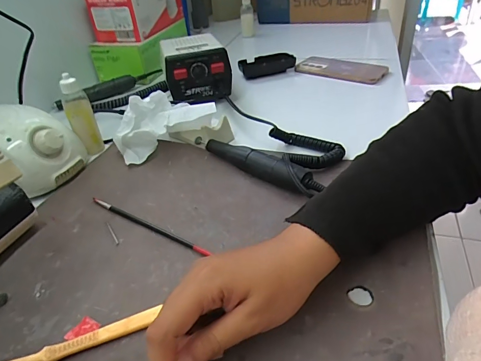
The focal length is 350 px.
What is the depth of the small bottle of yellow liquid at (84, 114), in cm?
45.2
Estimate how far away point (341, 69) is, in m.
0.661
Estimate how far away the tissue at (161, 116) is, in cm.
45.4
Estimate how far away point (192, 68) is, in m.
0.546
